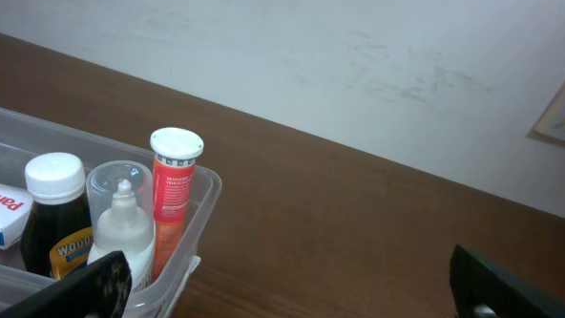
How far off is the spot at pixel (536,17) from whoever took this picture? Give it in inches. 18.6
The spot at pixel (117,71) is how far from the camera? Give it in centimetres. 66.0
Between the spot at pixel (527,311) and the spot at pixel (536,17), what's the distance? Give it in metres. 0.589
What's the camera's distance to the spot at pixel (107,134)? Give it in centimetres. 44.6
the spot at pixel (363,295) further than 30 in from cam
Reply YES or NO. NO.
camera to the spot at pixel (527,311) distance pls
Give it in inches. 2.4
